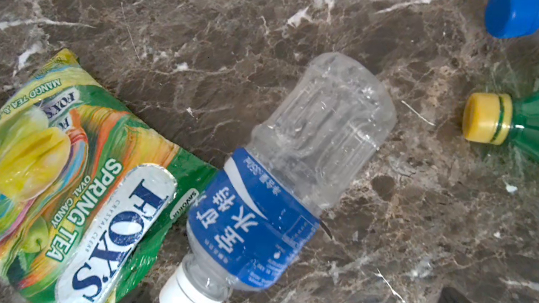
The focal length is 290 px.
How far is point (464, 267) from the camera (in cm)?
19.0
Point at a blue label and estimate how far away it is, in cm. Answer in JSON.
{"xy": [253, 225], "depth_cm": 14.2}
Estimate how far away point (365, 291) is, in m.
0.190
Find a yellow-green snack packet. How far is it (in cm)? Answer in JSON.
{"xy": [66, 190], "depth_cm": 18.3}
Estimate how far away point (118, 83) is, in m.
0.222
